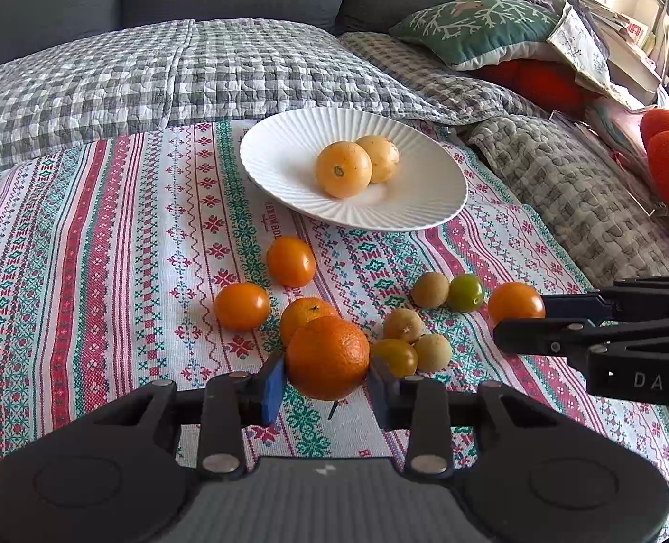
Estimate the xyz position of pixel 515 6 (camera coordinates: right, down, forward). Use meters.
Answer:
(0.352, -0.511, 0.467)

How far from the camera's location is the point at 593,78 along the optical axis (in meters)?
0.447

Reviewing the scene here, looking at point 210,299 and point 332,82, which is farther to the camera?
point 332,82

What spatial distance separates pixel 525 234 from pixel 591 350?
0.262 meters

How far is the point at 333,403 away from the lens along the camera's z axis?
19.9 cm

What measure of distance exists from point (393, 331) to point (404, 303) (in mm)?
45

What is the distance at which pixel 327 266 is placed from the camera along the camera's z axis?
27.2 centimetres

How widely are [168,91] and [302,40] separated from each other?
1.210 feet

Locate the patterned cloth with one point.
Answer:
[98, 263]

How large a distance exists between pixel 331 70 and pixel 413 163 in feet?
0.653

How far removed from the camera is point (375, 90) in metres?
0.437

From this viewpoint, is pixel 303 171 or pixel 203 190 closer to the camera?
pixel 203 190

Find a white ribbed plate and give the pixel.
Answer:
(279, 154)

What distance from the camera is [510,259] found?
313 millimetres

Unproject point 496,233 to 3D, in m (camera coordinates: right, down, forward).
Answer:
(0.165, -0.039, 0.332)

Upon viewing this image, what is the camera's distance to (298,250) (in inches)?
9.54

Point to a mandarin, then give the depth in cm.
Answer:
[327,358], 13.2 cm

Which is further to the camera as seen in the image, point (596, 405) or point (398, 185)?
point (398, 185)

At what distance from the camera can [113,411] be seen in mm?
72

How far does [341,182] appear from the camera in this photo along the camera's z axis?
0.982 feet

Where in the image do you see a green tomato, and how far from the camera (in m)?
(466, 293), 0.248 m

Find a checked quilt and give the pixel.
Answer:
(146, 78)
